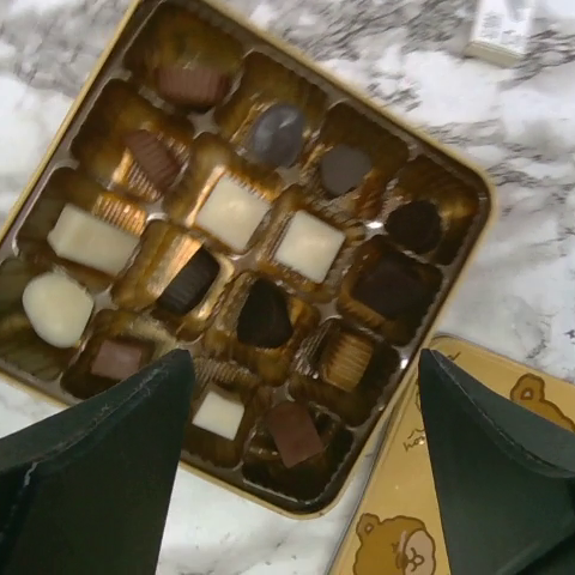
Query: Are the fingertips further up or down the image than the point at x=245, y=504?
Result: Up
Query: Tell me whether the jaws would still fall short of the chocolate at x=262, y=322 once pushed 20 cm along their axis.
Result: No
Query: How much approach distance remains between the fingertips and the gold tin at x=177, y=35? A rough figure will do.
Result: 15 cm
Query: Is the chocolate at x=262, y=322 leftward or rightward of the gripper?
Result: Left
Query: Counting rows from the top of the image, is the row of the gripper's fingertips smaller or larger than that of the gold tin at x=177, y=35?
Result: Larger
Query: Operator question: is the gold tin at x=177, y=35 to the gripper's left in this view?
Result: Yes
